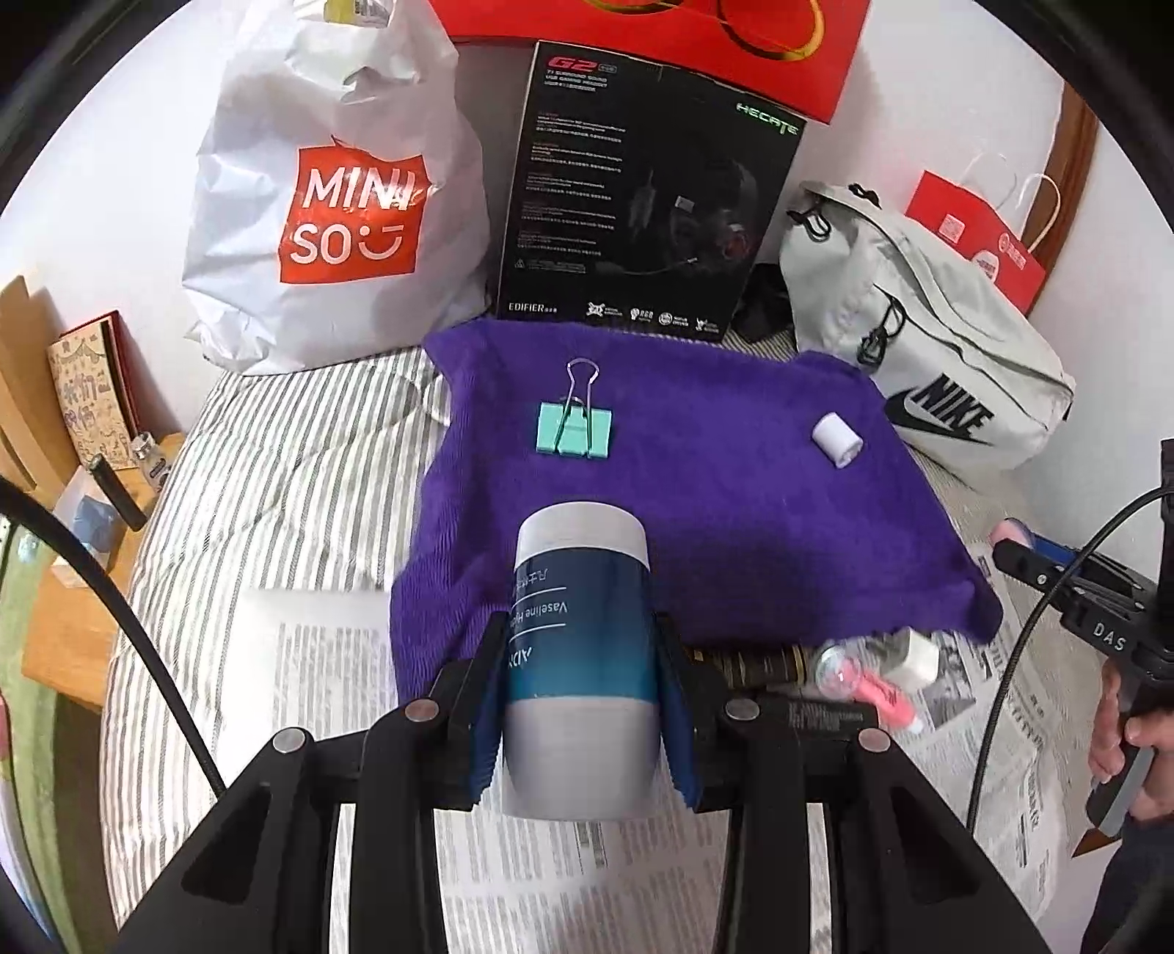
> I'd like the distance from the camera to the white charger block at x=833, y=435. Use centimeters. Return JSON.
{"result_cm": 29.2}
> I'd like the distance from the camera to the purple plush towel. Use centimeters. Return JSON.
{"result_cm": 24.3}
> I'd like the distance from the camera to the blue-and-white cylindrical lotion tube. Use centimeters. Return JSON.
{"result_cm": 8.4}
